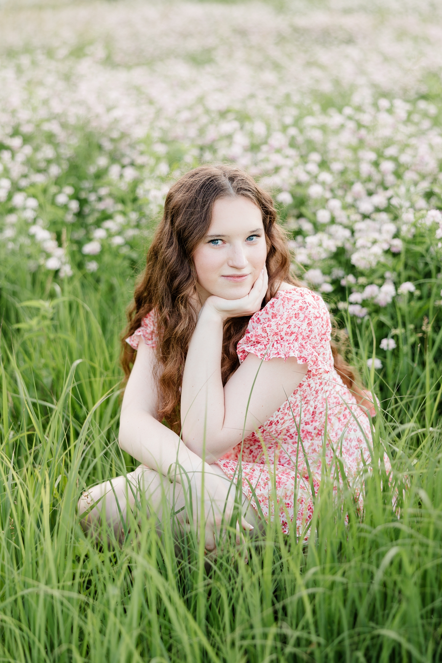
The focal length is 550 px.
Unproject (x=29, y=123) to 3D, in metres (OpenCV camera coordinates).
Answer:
(-1.72, -1.87, 4.96)

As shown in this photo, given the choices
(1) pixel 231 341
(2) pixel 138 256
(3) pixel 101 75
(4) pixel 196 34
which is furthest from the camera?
(4) pixel 196 34

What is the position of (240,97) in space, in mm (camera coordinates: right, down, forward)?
(203, -2381, 5637)

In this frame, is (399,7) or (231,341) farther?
(399,7)

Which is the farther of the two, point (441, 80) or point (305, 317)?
point (441, 80)

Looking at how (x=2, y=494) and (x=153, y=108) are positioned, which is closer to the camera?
(x=2, y=494)

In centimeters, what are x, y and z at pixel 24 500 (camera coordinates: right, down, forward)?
(-52, 45, 146)

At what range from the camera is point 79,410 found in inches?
90.3

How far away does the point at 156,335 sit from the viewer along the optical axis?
2.00 meters

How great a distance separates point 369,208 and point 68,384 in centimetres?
184

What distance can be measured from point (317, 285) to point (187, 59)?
8241mm

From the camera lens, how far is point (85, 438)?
1.79m

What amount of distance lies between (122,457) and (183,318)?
51 cm

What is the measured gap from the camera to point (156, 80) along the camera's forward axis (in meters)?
6.66

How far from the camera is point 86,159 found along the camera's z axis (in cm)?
455

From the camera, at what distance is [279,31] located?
11.6m

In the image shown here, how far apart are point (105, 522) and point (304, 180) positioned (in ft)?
8.33

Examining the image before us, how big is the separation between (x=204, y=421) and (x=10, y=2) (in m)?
18.4

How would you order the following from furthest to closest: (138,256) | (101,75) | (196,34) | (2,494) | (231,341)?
(196,34) > (101,75) > (138,256) > (231,341) > (2,494)

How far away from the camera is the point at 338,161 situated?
3.60 metres

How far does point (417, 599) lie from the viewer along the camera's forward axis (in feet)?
3.68

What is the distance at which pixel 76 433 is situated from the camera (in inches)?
88.9

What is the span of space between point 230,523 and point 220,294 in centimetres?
71
